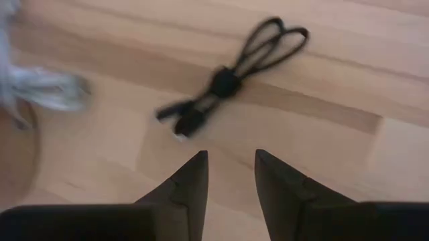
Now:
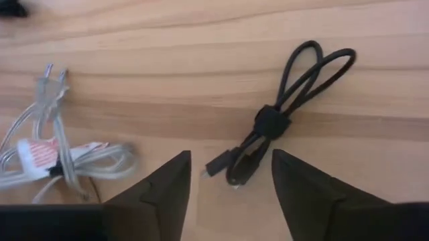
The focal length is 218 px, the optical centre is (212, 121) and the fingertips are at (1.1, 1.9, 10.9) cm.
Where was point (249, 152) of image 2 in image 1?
[200, 109]
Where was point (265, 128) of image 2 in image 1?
[220, 89]
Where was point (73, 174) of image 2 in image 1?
[10, 94]
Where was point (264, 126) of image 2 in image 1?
[220, 86]
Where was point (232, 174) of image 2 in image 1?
[180, 126]
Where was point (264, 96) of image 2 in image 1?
[223, 58]
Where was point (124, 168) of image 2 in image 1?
[72, 102]
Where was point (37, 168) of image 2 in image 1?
out of view
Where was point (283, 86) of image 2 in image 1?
[243, 52]
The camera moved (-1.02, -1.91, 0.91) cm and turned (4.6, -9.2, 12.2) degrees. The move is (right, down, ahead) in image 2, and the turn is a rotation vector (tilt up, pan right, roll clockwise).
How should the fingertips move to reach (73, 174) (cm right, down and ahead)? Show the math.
Match in image 1: (10, 94)
Lens distortion: small
Without the rotation = (10, 94) rotated by (-4.6, 9.2, -12.2) degrees = (68, 148)
Shift in y = 148 - 174 = -26 px
Pixels from centre = 148 - 121 = 27 px
Depth = (focal length × move down - pixels from centre × move ahead) / shift = (218 × (-1.91) - 27 × 0.91) / (-26) = (-416.38 - 24.57) / (-26) = -440.95 / (-26) = 17.0 cm
Right of the camera ≈ -11.0 cm
Down from the camera ≈ 4.2 cm
From the fingertips = (right, down, depth) - fingertips = (-11.0, 4.2, 17.0) - (1.1, 1.9, 10.9) = (-12.1, 2.3, 6.1) cm
If I closed now, would that point be between the fingertips? no
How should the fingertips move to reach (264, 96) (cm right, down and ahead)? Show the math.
Match in image 1: (223, 58)
Lens distortion: small
Without the rotation = (223, 58) rotated by (-4.6, 9.2, -12.2) degrees = (246, 71)
Shift in y = 71 - 96 = -25 px
Pixels from centre = 71 - 121 = -50 px
Depth = (focal length × move down - pixels from centre × move ahead) / shift = (218 × (-1.91) - (-50) × 0.91) / (-25) = (-416.38 - (-45.5)) / (-25) = -370.88 / (-25) = 14.8 cm
Right of the camera = (x - centre x) × depth / focal length = (264 - 212) × 14.8 / 218 = 3.5 cm
Down from the camera = (y - centre y) × depth / focal length = (96 - 121) × 14.8 / 218 = -1.7 cm
From the fingertips = (right, down, depth) - fingertips = (3.5, -1.7, 14.8) - (1.1, 1.9, 10.9) = (2.4, -3.6, 3.9) cm
If I closed now, would that point be between the fingertips? no
